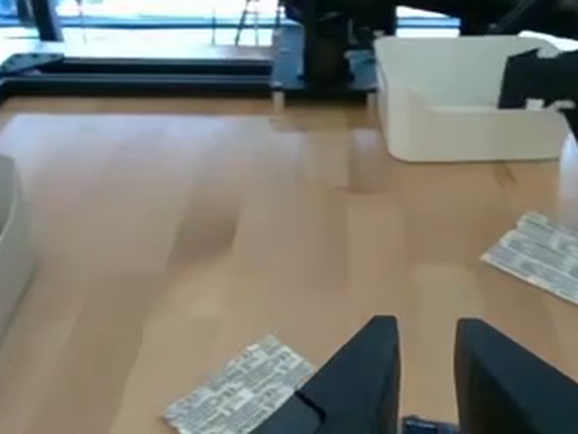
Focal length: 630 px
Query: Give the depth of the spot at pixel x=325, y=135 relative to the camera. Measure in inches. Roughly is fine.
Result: 26 in.
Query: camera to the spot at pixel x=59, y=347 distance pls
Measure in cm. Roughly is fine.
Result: 43 cm.
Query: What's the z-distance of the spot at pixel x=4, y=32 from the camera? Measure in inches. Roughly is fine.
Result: 133 in.
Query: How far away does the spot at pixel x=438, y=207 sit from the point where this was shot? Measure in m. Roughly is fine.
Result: 0.54 m.
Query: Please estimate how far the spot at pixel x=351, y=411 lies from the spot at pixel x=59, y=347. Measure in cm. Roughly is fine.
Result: 40 cm.
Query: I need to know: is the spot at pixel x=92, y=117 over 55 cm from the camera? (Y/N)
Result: Y.
